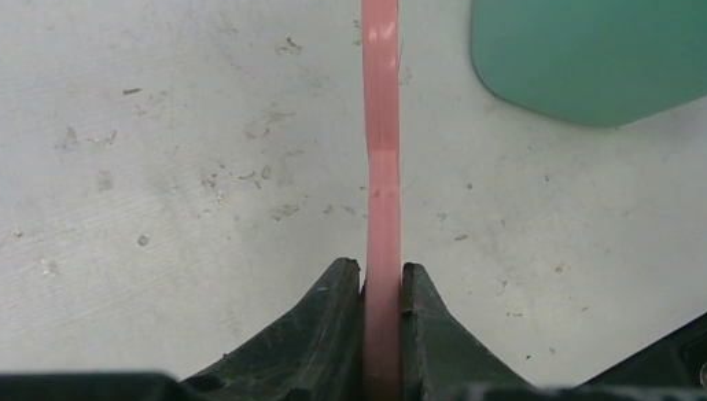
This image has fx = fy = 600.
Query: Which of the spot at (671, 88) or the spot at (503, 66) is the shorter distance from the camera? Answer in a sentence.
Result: Depth-wise, of the spot at (671, 88) and the spot at (503, 66), the nearer is the spot at (671, 88).
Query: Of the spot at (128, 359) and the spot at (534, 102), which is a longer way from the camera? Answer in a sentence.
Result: Between the spot at (128, 359) and the spot at (534, 102), the more distant from the lens is the spot at (534, 102).
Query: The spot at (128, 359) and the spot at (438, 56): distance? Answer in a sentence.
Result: Measured in 3D, the distance from the spot at (128, 359) to the spot at (438, 56) is 341 mm.
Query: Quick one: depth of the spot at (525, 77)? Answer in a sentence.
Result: The spot at (525, 77) sits 470 mm from the camera.
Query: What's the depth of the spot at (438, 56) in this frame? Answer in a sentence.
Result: Seen from the camera, the spot at (438, 56) lies at a depth of 516 mm.
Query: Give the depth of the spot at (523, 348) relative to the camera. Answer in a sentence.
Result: From the viewpoint of this photo, the spot at (523, 348) is 488 mm away.
